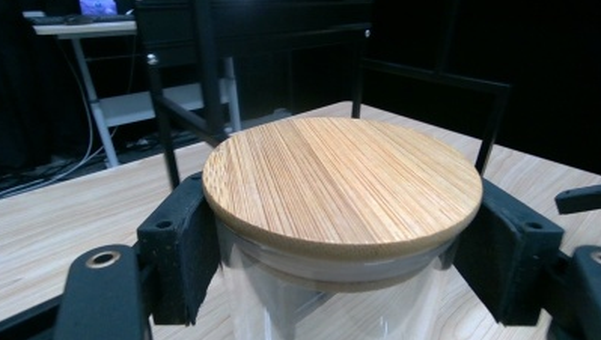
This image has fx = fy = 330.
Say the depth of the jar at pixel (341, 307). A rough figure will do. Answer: 0.06 m
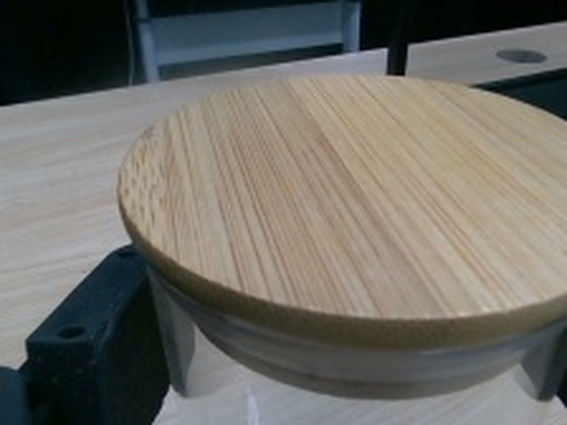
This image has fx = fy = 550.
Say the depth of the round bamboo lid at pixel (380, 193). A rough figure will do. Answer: 0.06 m
